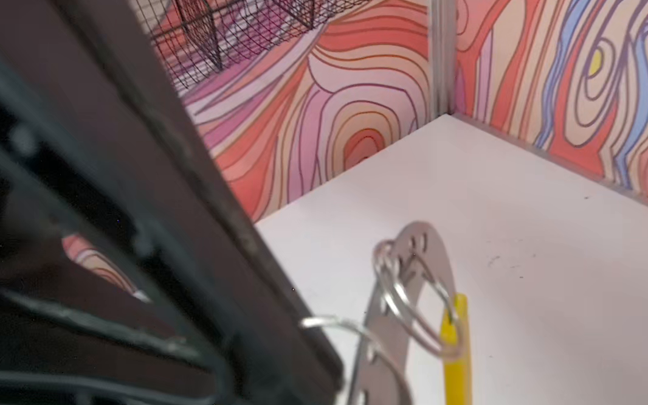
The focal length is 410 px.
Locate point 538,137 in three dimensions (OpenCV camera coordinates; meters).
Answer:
(0.359, -0.098, 0.693)

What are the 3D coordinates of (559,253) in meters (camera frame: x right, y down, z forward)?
(0.298, 0.063, 0.509)

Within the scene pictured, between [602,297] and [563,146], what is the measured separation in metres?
0.286

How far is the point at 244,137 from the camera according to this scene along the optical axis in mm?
673

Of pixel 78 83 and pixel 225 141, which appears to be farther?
pixel 225 141

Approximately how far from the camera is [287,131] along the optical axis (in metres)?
0.710

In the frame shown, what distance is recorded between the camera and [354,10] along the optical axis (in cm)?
68.2

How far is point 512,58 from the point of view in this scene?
27.16 inches

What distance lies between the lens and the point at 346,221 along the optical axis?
64.1 centimetres

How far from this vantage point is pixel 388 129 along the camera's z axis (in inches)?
32.20

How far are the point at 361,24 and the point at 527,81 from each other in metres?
0.281

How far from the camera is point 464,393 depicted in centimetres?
10.2

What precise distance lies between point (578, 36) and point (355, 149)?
1.241 feet

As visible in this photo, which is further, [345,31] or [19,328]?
[345,31]

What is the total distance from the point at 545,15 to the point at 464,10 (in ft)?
0.512

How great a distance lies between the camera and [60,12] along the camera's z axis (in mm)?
56

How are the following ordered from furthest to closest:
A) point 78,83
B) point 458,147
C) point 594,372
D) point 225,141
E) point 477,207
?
point 458,147
point 225,141
point 477,207
point 594,372
point 78,83

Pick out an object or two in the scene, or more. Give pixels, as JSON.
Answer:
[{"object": "large flat grey metal keyring", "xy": [380, 386]}]
